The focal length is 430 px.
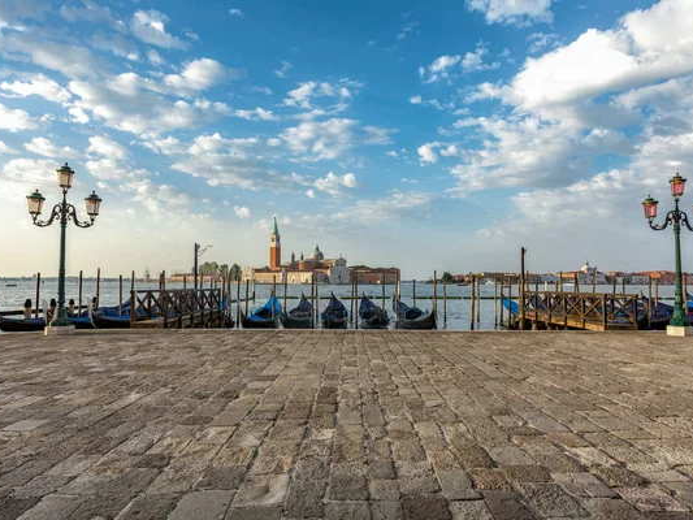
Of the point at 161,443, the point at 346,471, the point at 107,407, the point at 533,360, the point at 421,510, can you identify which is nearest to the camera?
the point at 421,510

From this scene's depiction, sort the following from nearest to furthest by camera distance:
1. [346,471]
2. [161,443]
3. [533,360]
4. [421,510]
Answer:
[421,510] → [346,471] → [161,443] → [533,360]

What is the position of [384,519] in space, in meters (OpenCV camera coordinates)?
(0.19, 1.30, 2.12)

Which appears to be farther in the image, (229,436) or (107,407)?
(107,407)

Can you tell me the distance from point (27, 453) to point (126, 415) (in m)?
0.90

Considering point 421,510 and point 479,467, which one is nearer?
point 421,510

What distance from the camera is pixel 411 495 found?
2.36 meters

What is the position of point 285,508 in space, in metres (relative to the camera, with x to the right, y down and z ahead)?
(-0.32, 1.30, 2.23)

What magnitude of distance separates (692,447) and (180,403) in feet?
14.3

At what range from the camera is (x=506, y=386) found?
5.03m

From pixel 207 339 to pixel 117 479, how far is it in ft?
24.0

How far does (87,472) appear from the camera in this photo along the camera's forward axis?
2.72 meters

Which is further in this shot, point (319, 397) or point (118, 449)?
point (319, 397)

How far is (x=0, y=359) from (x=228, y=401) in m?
5.15

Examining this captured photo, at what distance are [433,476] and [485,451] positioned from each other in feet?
1.97

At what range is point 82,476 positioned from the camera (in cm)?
267

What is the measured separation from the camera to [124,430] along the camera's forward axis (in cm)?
350

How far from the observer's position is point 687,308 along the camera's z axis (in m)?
20.7

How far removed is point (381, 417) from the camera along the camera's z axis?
381cm

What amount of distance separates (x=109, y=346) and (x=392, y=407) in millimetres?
6833

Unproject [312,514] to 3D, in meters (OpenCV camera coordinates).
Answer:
(-0.17, 1.30, 2.19)

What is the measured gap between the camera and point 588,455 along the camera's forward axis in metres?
2.93

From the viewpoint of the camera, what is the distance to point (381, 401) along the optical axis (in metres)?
4.39
